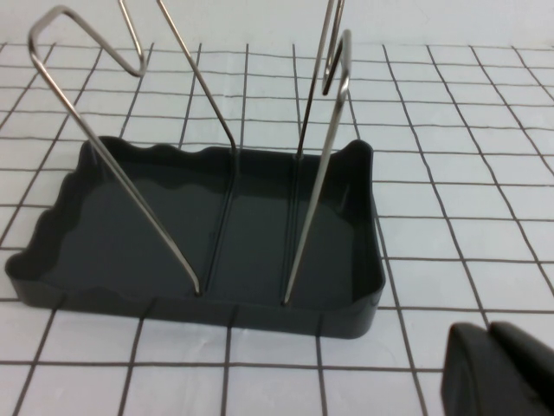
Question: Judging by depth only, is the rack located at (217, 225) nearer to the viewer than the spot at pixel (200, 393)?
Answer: No.

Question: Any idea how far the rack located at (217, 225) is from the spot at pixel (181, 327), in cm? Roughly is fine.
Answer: 8 cm.

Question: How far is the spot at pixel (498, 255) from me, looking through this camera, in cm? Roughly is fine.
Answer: 35 cm.

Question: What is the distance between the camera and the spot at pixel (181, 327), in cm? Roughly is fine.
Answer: 29 cm.

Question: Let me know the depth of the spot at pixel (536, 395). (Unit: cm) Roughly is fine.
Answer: 8 cm.

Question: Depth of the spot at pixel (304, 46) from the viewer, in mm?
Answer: 548 mm.

